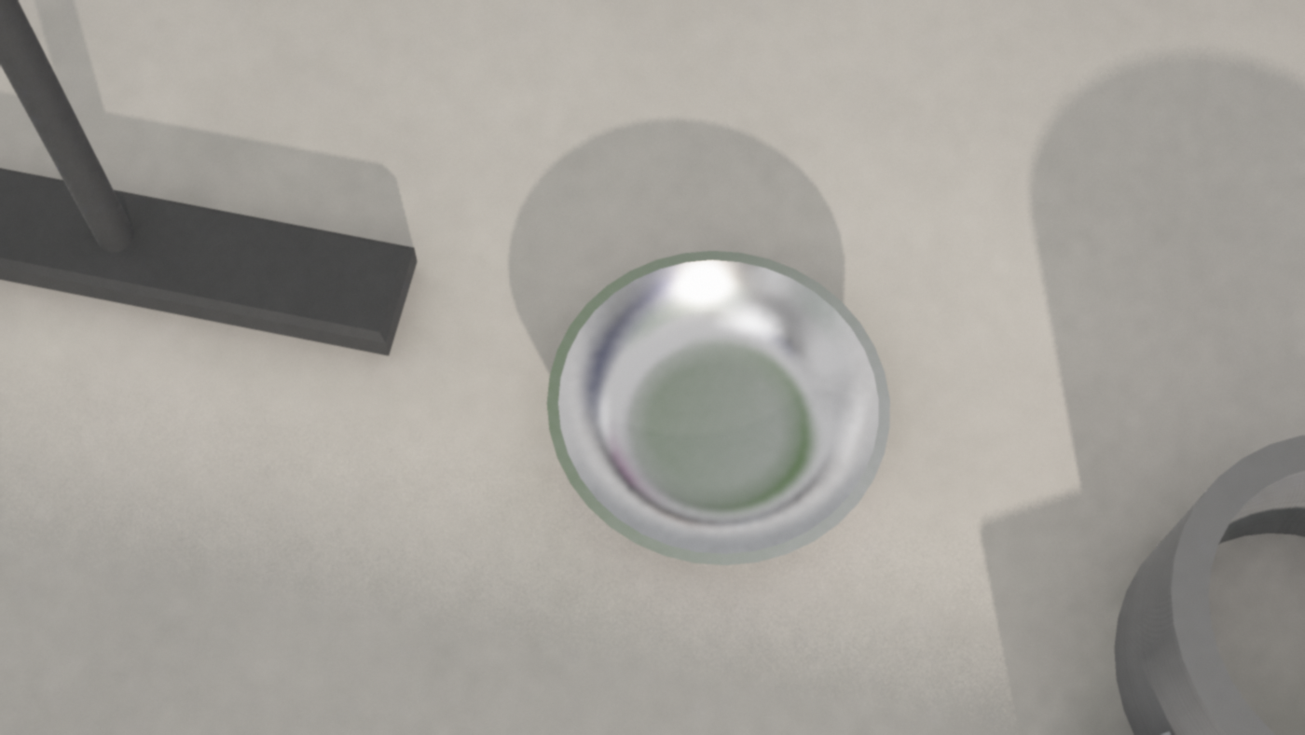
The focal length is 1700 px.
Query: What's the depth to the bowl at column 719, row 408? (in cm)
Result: Somewhere near 46 cm.
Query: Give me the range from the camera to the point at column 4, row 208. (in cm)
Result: It's 47 cm away.
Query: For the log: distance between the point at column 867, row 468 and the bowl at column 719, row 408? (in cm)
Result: I'd say 5 cm.
